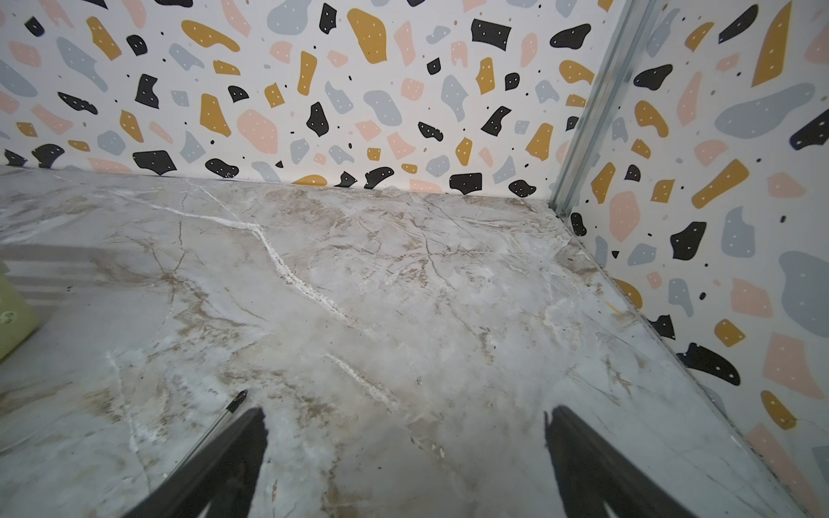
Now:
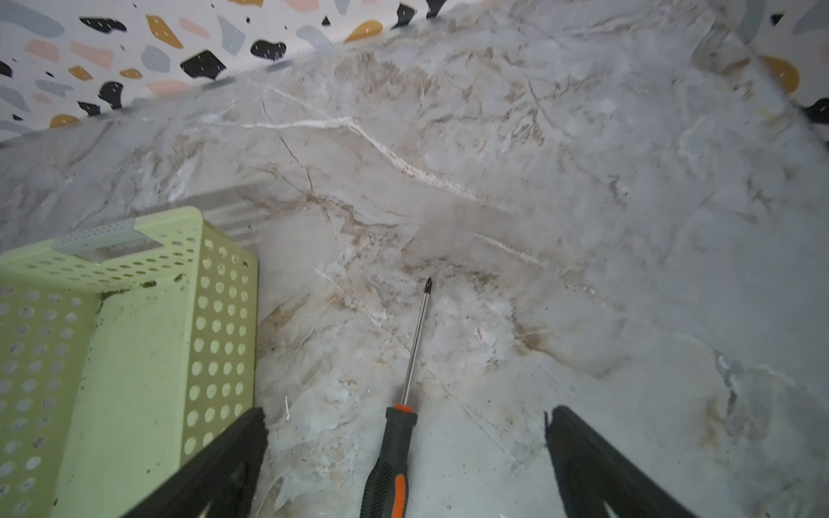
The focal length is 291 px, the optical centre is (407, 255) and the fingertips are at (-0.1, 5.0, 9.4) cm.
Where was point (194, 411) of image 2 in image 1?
out of view
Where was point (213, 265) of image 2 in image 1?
out of view
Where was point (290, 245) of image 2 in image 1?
[100, 317]
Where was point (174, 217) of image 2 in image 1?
out of view
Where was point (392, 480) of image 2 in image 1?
out of view
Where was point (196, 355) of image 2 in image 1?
out of view
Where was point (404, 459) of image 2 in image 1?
out of view
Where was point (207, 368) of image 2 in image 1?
out of view
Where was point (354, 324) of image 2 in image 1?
[98, 441]
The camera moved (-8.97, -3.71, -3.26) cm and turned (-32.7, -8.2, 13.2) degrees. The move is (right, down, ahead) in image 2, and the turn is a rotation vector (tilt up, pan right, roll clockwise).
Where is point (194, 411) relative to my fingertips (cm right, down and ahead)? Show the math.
Match in image 1: out of view, so can't triangulate
Estimated depth ≈ 19.3 cm
Right of the camera ≈ -14.1 cm
Down from the camera ≈ 9.7 cm
From the fingertips = (right, down, depth) - fingertips = (-14.1, 9.7, 19.3) - (-0.1, 5.0, 9.4) = (-14.0, 4.7, 9.9) cm
Between the fingers? no
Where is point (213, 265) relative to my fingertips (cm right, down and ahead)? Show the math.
Match in image 1: out of view, so can't triangulate
Estimated depth ≈ 23.2 cm
Right of the camera = (x - centre x) * depth / focal length = (213 - 407) * 23.2 / 291 = -15.5 cm
Down from the camera = (y - centre y) * depth / focal length = (265 - 255) * 23.2 / 291 = 0.8 cm
From the fingertips = (right, down, depth) - fingertips = (-15.5, 0.8, 23.2) - (-0.1, 5.0, 9.4) = (-15.4, -4.2, 13.8) cm
Between the fingers? no
